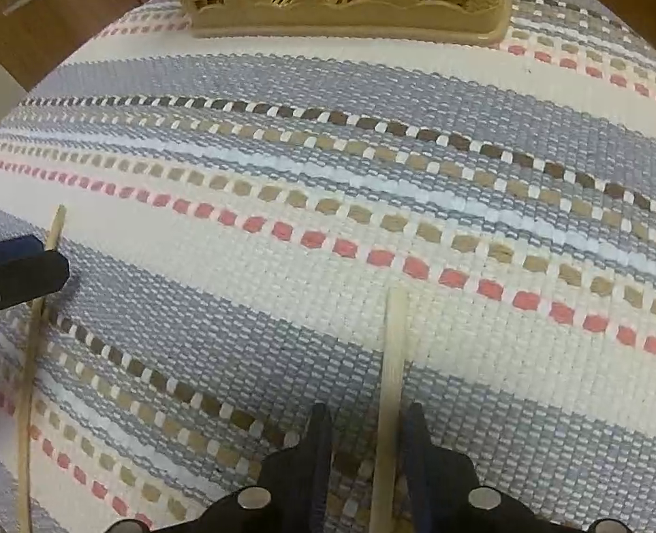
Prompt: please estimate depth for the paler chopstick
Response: 11.9 cm

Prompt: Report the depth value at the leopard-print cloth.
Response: not in frame

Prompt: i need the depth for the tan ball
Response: not in the image

